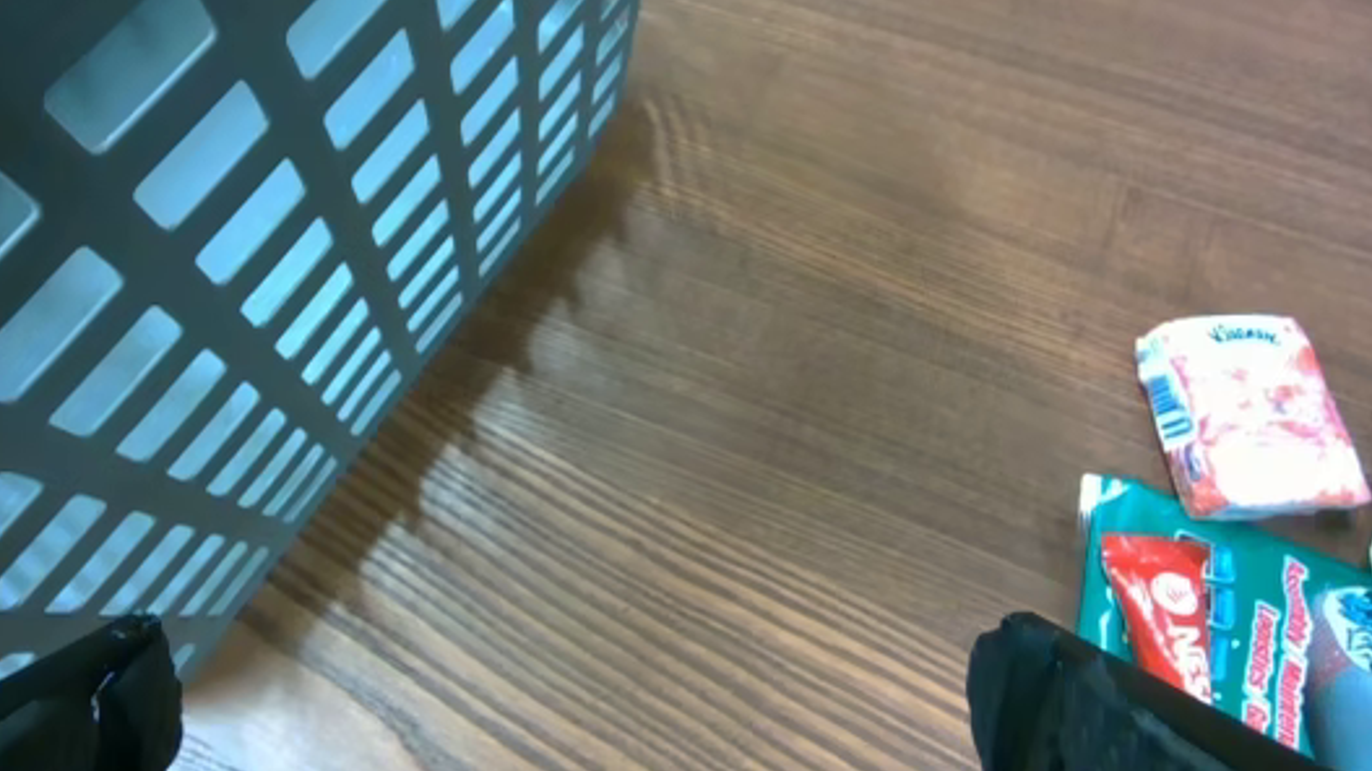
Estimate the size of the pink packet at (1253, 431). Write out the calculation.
True size: about 7.6 cm
Endpoints: (1216, 316), (1280, 515)
Apparent size = sqrt((1280 - 1216)^2 + (515 - 316)^2) = 209 px
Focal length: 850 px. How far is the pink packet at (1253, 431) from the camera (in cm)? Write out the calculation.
Depth = focal length * true size / apparent size = 850 * 7.6 / 209 = 30.9 cm
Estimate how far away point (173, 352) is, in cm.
16.0
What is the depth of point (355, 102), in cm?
16.7
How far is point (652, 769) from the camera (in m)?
0.30
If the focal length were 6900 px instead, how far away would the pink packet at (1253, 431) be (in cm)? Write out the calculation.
Depth = focal length * true size / apparent size = 6900 * 7.6 / 209 = 250.9 cm
